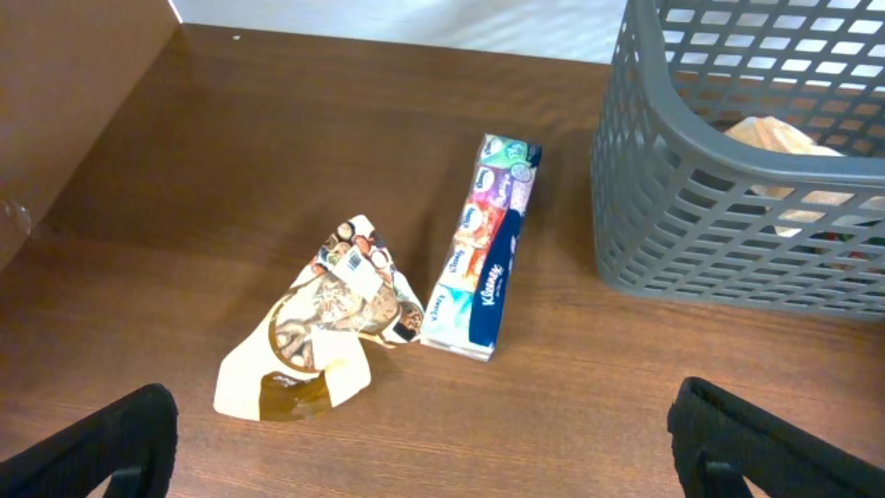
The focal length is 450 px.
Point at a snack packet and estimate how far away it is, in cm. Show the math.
Position in the image: (293, 371)
Opposite edges: (259, 419), (392, 264)
Size in pixels = sqrt((392 - 259)^2 + (419 - 264)^2) = 204 px
Physical size: about 19.1 cm
Depth = focal length * physical size / size in pixels = 450 * 19.1 / 204 = 42.1 cm
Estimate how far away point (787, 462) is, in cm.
6.8
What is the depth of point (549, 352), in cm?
47.7
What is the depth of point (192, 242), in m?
0.541
